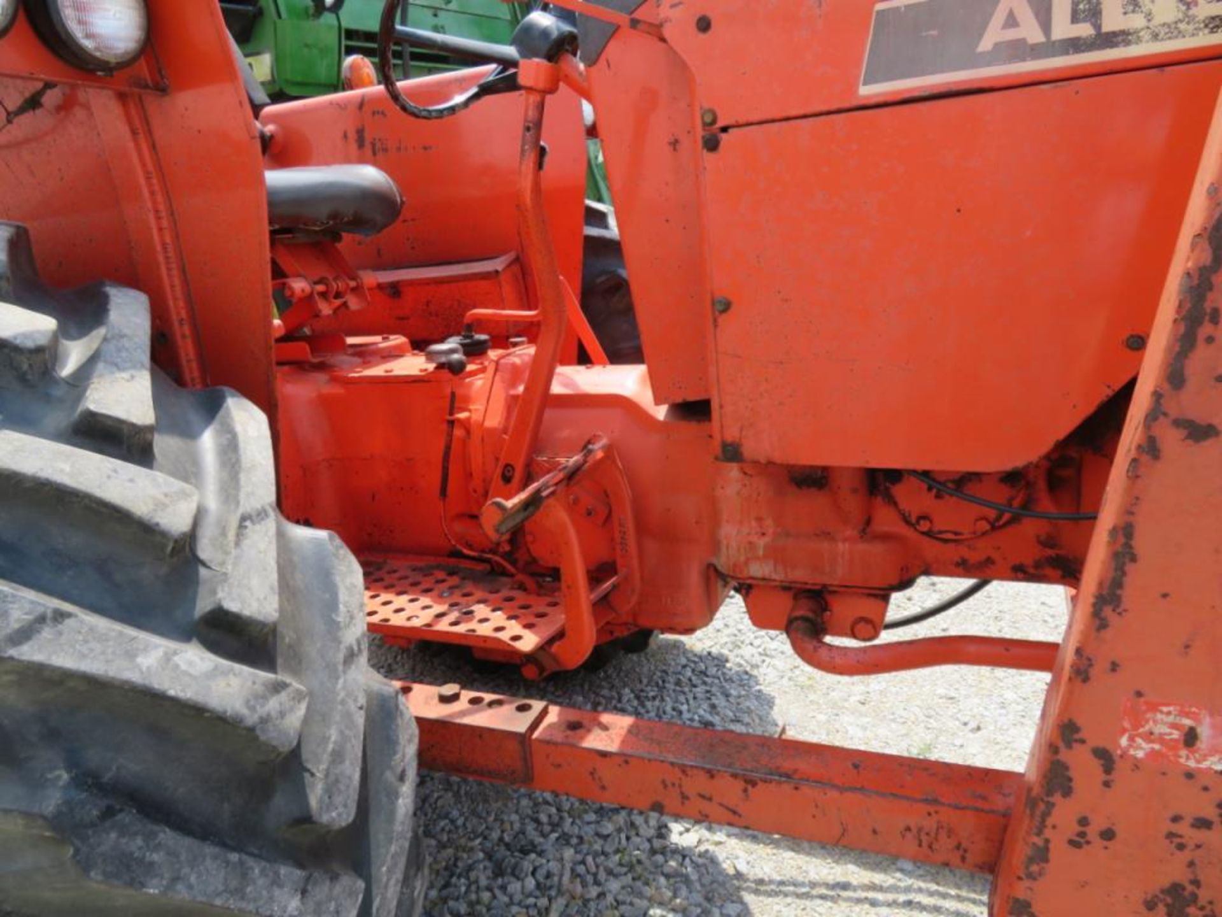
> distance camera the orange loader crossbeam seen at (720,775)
Roughly 199.2 cm
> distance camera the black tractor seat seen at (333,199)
Roughly 269.9 cm
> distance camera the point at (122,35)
Roughly 181.1 cm
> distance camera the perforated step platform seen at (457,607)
Roughly 251.3 cm
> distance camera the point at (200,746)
Roughly 157.1 cm
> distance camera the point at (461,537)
Roughly 265.0 cm
